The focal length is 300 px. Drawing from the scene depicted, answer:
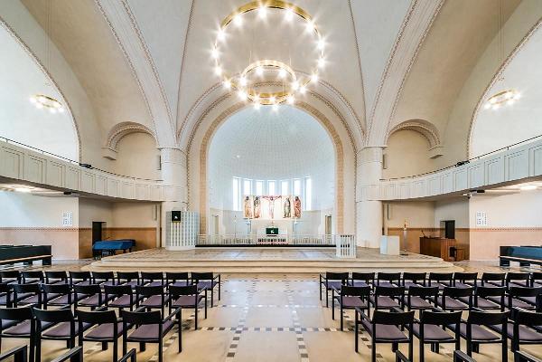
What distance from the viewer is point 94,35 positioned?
1202 centimetres

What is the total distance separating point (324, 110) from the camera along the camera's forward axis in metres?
17.3

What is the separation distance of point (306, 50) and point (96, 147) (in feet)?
38.3

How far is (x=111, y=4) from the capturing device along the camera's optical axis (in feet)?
35.2

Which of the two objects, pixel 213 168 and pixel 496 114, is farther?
pixel 213 168

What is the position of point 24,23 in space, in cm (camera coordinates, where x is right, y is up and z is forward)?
(-890, 570, 1085)

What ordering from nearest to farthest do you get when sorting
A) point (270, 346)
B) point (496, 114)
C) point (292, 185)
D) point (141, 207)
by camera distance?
point (270, 346) → point (496, 114) → point (141, 207) → point (292, 185)

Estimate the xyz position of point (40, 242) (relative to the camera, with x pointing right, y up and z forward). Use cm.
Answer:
(-1061, -280, 1380)

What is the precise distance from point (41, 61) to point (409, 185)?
16.8m

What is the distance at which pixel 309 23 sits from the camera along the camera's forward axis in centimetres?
802

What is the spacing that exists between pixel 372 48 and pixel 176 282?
1199 cm

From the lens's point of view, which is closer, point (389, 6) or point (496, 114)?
point (389, 6)

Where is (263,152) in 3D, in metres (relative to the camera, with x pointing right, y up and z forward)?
(-0.54, 2.02, 21.28)

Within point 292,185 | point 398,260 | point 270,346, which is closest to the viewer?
point 270,346

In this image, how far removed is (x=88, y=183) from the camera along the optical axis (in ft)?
39.5

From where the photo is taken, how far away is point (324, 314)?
240 inches

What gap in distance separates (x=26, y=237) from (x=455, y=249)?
1955cm

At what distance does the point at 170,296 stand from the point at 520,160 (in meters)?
10.1

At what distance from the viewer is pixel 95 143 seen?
15336 millimetres

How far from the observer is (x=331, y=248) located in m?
15.3

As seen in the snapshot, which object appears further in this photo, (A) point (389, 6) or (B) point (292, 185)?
(B) point (292, 185)

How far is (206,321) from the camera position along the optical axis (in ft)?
18.7

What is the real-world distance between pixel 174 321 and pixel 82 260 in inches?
466
